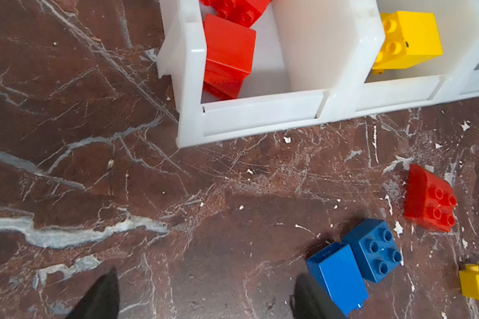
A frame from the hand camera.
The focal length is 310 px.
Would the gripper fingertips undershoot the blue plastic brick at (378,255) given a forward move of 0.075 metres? yes
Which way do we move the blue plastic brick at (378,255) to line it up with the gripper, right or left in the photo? left
